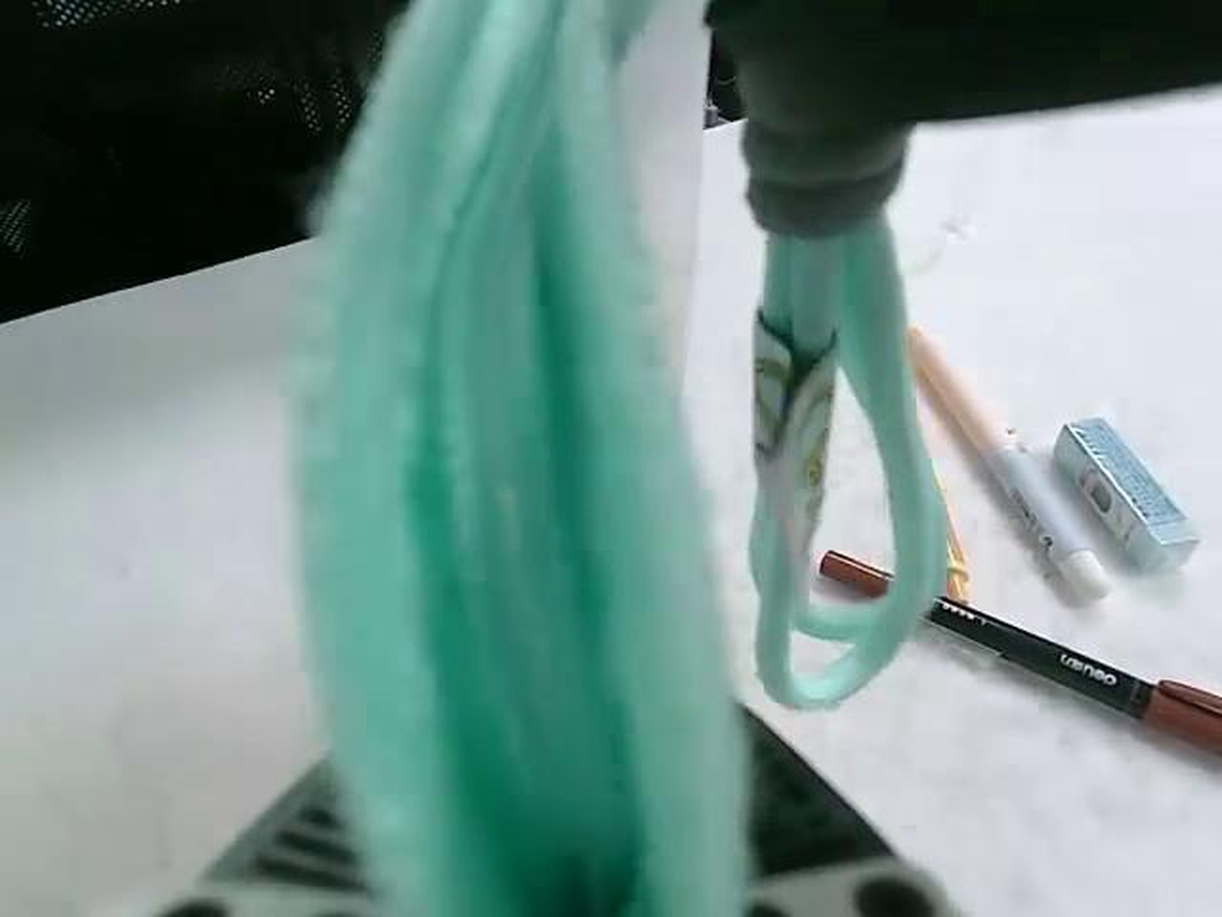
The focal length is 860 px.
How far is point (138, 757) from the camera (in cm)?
25.6
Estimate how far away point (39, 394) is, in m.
0.368
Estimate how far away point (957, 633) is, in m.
0.270
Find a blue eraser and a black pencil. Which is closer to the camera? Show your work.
Blue eraser: pixel (1127, 493), depth ≈ 29.3 cm
Black pencil: pixel (1032, 648), depth ≈ 25.8 cm
Compare the depths: 25.8 < 29.3
Closer to the camera: black pencil
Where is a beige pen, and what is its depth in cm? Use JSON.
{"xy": [993, 461], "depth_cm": 31.9}
